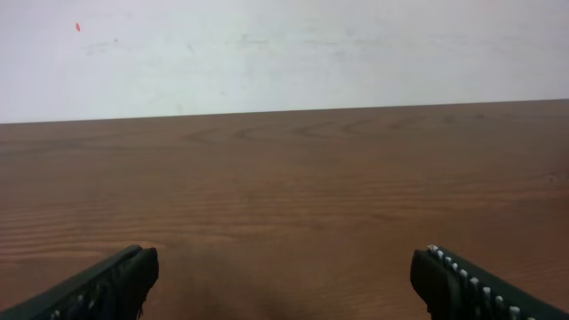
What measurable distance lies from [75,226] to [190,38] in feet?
1.19

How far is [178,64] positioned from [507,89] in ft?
2.52

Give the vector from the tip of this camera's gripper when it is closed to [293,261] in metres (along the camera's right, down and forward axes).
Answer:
(0.008, 0.070, 0.200)

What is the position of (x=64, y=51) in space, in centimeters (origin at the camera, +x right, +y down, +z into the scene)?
(-38.4, -18.9, 49.3)

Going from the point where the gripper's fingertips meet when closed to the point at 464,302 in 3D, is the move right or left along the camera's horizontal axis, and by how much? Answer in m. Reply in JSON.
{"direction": "right", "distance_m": 0.047}

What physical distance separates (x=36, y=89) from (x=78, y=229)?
14.09 inches

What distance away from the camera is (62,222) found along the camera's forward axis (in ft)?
1.07

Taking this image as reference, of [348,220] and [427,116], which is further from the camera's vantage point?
[427,116]

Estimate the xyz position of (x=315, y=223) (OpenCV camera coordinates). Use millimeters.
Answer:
(34, 74, 342)

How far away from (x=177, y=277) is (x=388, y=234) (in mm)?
231

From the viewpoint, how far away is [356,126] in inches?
22.55

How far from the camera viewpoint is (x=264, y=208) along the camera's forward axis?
361 mm

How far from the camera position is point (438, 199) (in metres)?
0.39

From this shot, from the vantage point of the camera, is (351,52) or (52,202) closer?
(52,202)

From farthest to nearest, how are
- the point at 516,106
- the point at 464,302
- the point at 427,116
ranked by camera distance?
the point at 516,106
the point at 427,116
the point at 464,302

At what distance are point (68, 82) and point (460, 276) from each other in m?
0.65

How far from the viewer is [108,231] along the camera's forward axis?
0.32 metres

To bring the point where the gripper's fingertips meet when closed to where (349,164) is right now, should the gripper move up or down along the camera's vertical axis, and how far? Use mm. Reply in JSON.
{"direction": "up", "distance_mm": 28}

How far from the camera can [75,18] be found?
473 millimetres

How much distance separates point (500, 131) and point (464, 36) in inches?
8.50

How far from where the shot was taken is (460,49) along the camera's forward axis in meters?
0.63

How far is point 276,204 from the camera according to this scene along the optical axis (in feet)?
1.21

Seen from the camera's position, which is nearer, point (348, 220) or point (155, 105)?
point (348, 220)

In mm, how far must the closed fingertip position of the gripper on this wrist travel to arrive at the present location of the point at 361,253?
236

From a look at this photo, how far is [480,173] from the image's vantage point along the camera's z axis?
0.45 meters

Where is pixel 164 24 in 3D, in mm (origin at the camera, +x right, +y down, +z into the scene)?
(-213, -238, 501)

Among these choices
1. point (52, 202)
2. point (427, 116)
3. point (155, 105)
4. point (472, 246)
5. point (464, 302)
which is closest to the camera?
point (464, 302)
